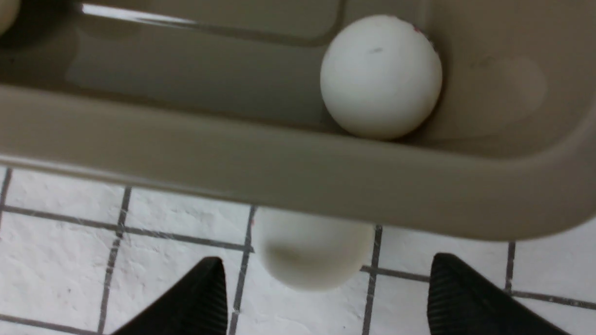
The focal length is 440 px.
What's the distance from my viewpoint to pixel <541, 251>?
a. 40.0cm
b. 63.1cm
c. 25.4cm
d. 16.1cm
d. 16.1cm

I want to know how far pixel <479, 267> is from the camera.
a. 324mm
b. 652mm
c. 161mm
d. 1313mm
c. 161mm

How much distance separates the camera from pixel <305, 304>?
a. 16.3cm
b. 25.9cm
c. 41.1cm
a. 16.3cm

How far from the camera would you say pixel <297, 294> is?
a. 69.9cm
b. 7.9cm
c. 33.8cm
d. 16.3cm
d. 16.3cm

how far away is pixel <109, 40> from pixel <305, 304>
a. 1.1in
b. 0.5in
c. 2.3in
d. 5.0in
d. 5.0in

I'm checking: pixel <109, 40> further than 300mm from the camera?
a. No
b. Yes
a. No

